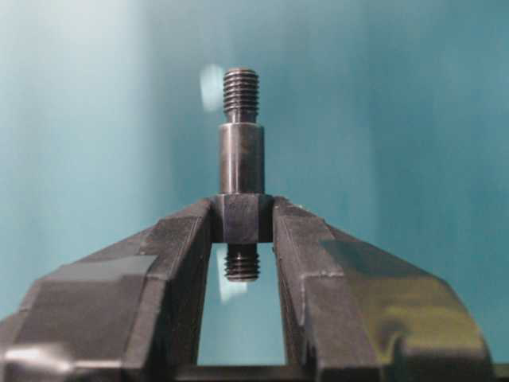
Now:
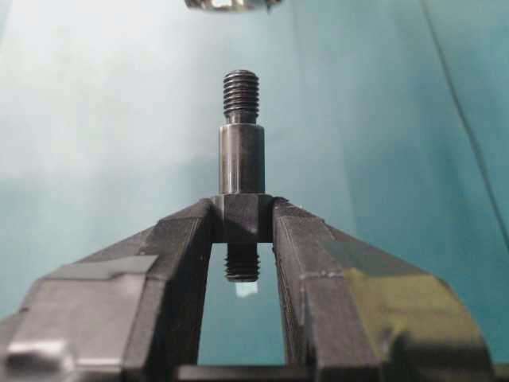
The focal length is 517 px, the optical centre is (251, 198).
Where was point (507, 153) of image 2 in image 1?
out of view
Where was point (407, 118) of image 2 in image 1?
out of view
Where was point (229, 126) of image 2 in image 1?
moved
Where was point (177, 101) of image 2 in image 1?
out of view
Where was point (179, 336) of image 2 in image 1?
on the gripper
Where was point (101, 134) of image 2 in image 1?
out of view
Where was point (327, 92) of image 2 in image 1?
out of view
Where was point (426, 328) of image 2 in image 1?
on the gripper
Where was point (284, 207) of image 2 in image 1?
on the gripper
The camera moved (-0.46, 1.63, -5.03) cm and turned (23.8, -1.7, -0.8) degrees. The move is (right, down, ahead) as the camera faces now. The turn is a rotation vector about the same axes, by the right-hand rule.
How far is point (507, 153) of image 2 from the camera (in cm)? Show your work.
In image 1: out of view, so can't triangulate
Depth by eye ≈ 32.3 cm
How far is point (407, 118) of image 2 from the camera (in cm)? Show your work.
In image 1: out of view, so can't triangulate
Depth by eye ≈ 34.1 cm
